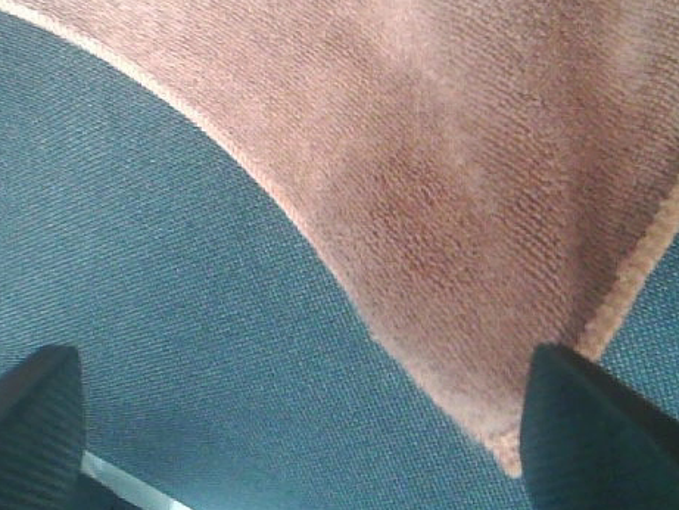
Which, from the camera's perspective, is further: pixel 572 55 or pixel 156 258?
pixel 156 258

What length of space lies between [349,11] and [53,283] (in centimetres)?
16.0

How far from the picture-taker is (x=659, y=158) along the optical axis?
20.5cm

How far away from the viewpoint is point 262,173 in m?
0.24

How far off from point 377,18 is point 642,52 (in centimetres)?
7.2

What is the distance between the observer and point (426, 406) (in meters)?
0.28

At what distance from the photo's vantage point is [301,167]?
234 millimetres

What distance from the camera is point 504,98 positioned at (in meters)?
0.21

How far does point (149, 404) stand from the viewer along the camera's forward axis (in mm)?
305

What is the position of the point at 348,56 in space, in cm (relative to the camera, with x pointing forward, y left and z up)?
(21.9, -0.3, 6.0)

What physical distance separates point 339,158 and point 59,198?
111 mm

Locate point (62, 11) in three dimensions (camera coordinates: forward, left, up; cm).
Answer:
(22.5, 8.7, 7.7)

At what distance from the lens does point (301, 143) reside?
0.761ft

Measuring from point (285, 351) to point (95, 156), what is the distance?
0.10 meters

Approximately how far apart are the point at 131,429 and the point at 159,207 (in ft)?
0.35

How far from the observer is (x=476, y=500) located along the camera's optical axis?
29.0cm

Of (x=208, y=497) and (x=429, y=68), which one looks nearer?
(x=429, y=68)

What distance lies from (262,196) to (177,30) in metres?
0.06

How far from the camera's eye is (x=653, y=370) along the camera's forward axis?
0.820 ft

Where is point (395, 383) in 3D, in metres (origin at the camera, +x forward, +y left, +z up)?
(0.274, -0.020, -0.047)
